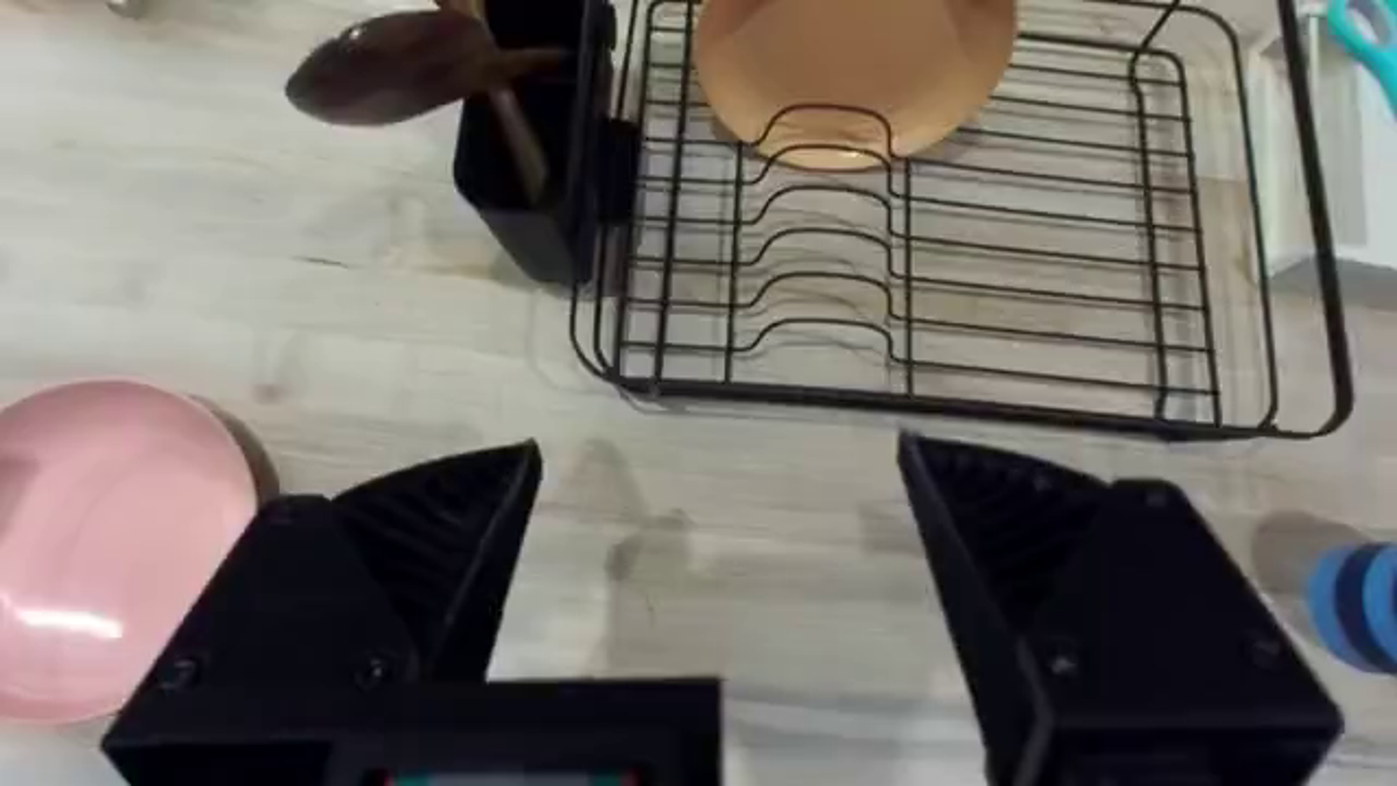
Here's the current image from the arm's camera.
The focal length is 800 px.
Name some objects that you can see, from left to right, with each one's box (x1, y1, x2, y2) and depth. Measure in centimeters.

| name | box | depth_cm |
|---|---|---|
| pink plate | [0, 382, 258, 723] | 44.2 |
| brown wooden spoon | [286, 11, 568, 124] | 27.7 |
| black utensil holder | [454, 0, 635, 286] | 39.4 |
| black wire dish rack | [572, 0, 1353, 439] | 52.2 |
| orange plate | [694, 0, 1017, 170] | 48.5 |
| white box | [1249, 7, 1397, 308] | 50.5 |

